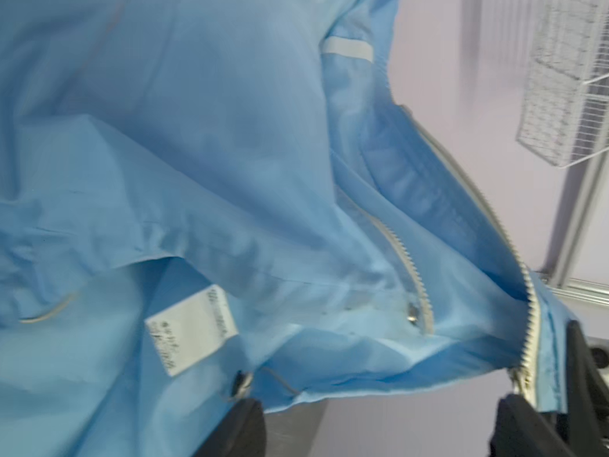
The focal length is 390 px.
Which is further into the scene, the surface at [533, 10] or the surface at [519, 374]?
[1] the surface at [533, 10]
[2] the surface at [519, 374]
1
Could you estimate how far the surface at [526, 160] is from the camera?
[1] 61.5 cm
[2] 95.5 cm
[3] 148.5 cm
[4] 230.8 cm
1
What's the range from the camera to the surface at [24, 383]?
[1] 12.8 cm
[2] 26.1 cm
2
Check whether the surface at [480, 102] lies at a greater depth than the surface at [546, 312].
[1] Yes
[2] No
1
Straight-line distance, the surface at [546, 312] to the surface at [519, 374]?
[1] 7.3 cm
[2] 1.6 cm
[3] 0.7 cm
[4] 3.4 cm
4
